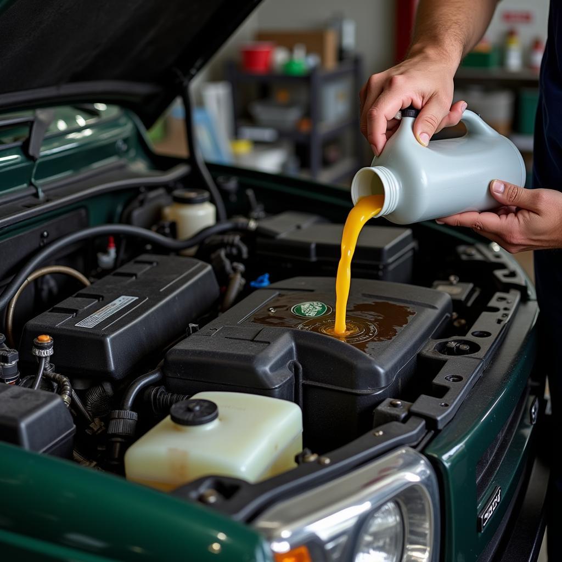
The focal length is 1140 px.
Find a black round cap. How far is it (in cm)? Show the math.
Location: (194, 412)
Edge pixels: (169, 414), (218, 411)
Size in pixels = sqrt((218 - 169)**2 + (414 - 411)**2) = 49 px
Physical size ~ 6.4 cm
Distance from the camera = focal length * physical size / size in pixels = 1140 * 6.4 / 49 = 148.9 cm
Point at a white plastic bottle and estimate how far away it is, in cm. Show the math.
Location: (217, 441)
Edge pixels: (124, 460), (302, 424)
Size in pixels = sqrt((302 - 124)**2 + (460 - 424)**2) = 182 px
Physical size ~ 23.6 cm
Distance from the camera = focal length * physical size / size in pixels = 1140 * 23.6 / 182 = 147.8 cm
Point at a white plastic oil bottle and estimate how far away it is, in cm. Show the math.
Location: (439, 172)
Edge pixels: (351, 189), (520, 155)
Size in pixels = sqrt((520 - 351)**2 + (189 - 155)**2) = 172 px
Physical size ~ 26.1 cm
Distance from the camera = focal length * physical size / size in pixels = 1140 * 26.1 / 172 = 173.0 cm
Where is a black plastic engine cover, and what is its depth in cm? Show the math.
Location: (312, 353)
Edge pixels: (163, 367), (447, 320)
Size in pixels = sqrt((447 - 163)**2 + (367 - 320)**2) = 288 px
Physical size ~ 42.0 cm
Distance from the camera = focal length * physical size / size in pixels = 1140 * 42.0 / 288 = 166.2 cm
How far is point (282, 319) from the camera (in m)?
1.762
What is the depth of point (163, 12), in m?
2.193
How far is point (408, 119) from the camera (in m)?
1.737
